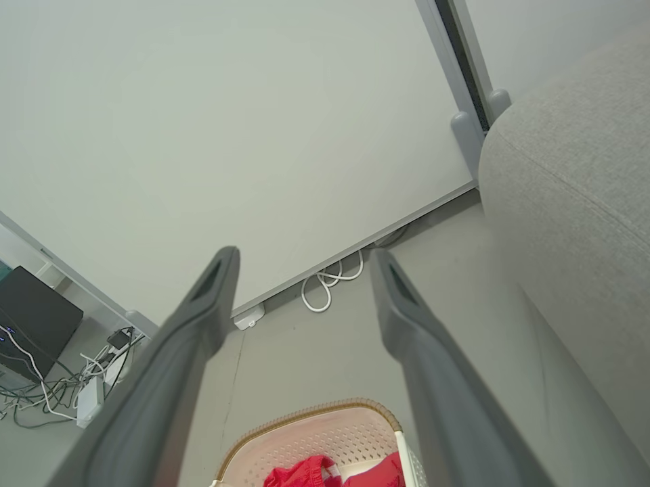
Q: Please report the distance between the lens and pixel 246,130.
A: approximately 65.7cm
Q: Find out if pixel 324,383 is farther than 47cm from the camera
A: yep
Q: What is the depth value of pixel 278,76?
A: approximately 61.1cm
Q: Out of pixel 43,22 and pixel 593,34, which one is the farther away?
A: pixel 593,34
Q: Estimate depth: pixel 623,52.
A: approximately 33.0cm
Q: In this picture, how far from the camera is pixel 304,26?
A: approximately 57.1cm
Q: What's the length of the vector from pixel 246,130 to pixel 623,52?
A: approximately 56.6cm
